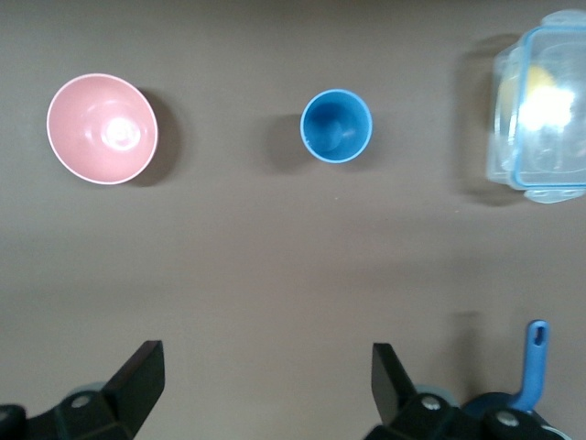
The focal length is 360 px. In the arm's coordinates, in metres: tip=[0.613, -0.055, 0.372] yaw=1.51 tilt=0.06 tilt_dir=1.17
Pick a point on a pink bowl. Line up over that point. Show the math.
Pink bowl: at (103, 132)
Spot straight below the gripper: (272, 228)
Error right in the picture ≈ -0.228 m
Error up in the picture ≈ 0.140 m
Picture right, in the arm's axes = (cos(yaw), sin(yaw)) = (cos(1.51), sin(1.51)) = (0.061, 0.998)
Picture up, in the arm's axes = (-sin(yaw), cos(yaw)) = (-0.998, 0.061)
Move = error right * picture right + error up * picture up = -0.228 * (0.061, 0.998) + 0.140 * (-0.998, 0.061) = (-0.154, -0.219) m
Goal = tip + move = (0.613, -0.055) + (-0.154, -0.219) = (0.459, -0.274) m
Distance to move = sqrt((-0.154)^2 + (-0.219)^2) = 0.268 m
Lined up to begin with (within 0.02 m)? 0.268 >= 0.02, so no
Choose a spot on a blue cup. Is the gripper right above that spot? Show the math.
Blue cup: at (336, 119)
Spot straight below the gripper: (272, 228)
Error right in the picture ≈ 0.096 m
Error up in the picture ≈ 0.156 m
Picture right, in the arm's axes = (cos(yaw), sin(yaw)) = (cos(1.51), sin(1.51)) = (0.061, 0.998)
Picture up, in the arm's axes = (-sin(yaw), cos(yaw)) = (-0.998, 0.061)
Move = error right * picture right + error up * picture up = 0.096 * (0.061, 0.998) + 0.156 * (-0.998, 0.061) = (-0.150, 0.105) m
Goal = tip + move = (0.613, -0.055) + (-0.150, 0.105) = (0.463, 0.050) m
Distance to move = sqrt((-0.150)^2 + 0.105^2) = 0.183 m
Lined up (within 0.02 m)? 0.183 >= 0.02, so no
